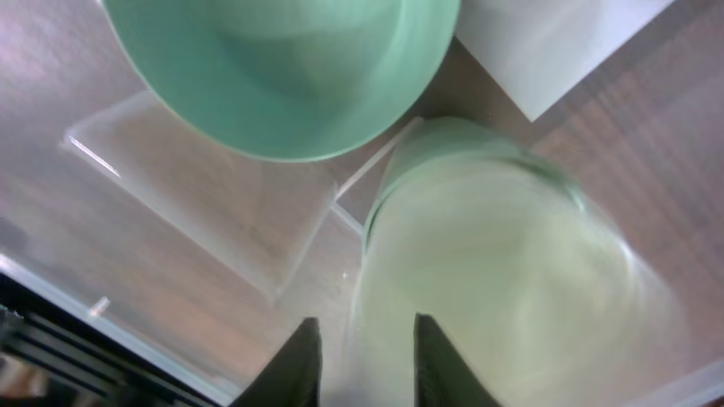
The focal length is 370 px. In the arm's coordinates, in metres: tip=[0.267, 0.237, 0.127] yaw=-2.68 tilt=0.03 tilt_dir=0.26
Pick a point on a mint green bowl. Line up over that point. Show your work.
Mint green bowl: at (290, 75)
Going straight down, the gripper lands at: (367, 168)
Error right in the image: about -0.036 m
Error up in the image: about 0.055 m
Image right, in the arm's axes = (cos(yaw), sin(yaw)) = (cos(-2.68), sin(-2.68)) = (-0.895, -0.445)
Image up, in the arm's axes = (-sin(yaw), cos(yaw)) = (0.445, -0.895)
Move = error right * image right + error up * image up = -0.036 * (-0.895, -0.445) + 0.055 * (0.445, -0.895) = (0.057, -0.033) m
Target = tip + move = (0.267, 0.237) + (0.057, -0.033) = (0.324, 0.204) m
Length of the move = sqrt(0.057^2 + (-0.033)^2) = 0.066 m
Lined up before moving (within 0.02 m)? 0.066 >= 0.02, so no
